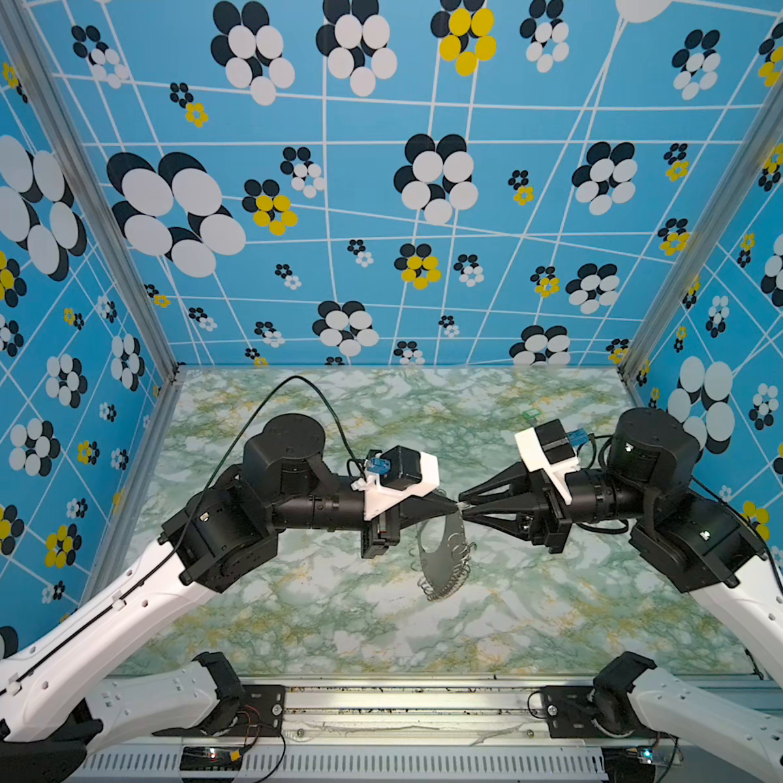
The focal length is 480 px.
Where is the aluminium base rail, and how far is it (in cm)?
(477, 734), 73.3 cm
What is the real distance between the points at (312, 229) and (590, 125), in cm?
53.5
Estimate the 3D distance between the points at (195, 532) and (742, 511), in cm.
96.7
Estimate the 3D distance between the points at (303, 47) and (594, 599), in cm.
104.6
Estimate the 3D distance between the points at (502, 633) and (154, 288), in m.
1.002
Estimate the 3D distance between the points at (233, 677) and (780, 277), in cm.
107.8
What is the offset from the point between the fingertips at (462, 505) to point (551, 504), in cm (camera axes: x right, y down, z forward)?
8.4, -0.9, -4.1
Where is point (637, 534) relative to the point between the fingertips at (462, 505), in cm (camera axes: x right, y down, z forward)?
16.4, 1.8, -5.6
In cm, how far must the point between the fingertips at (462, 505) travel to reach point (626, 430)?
18.3
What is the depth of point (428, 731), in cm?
73.6
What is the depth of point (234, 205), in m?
0.941
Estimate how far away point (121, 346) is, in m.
1.057
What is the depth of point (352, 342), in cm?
120.9
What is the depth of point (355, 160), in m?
0.884
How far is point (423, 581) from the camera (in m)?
0.657
